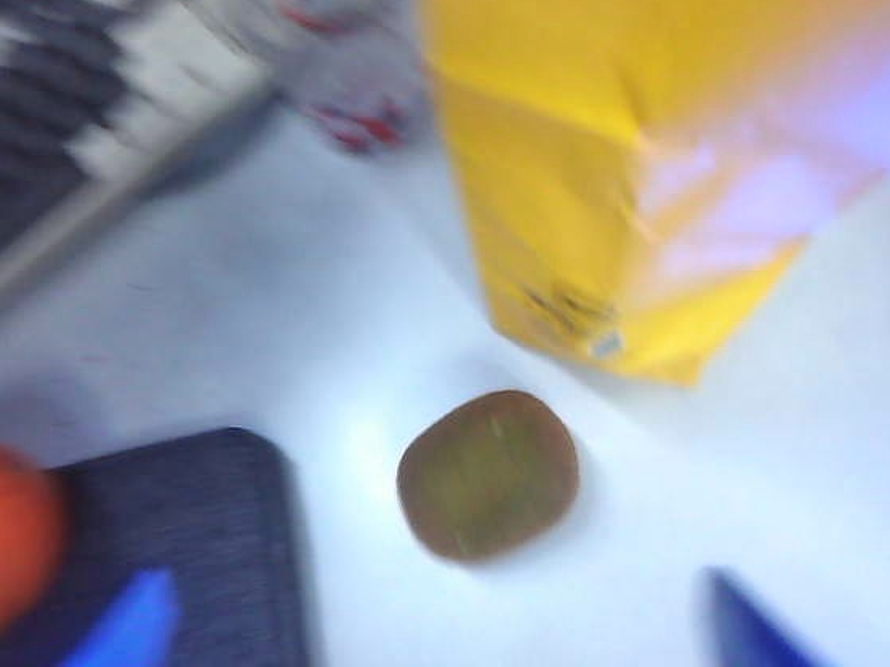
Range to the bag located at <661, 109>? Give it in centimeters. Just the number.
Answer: 13.1
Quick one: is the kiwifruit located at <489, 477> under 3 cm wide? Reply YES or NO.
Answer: NO
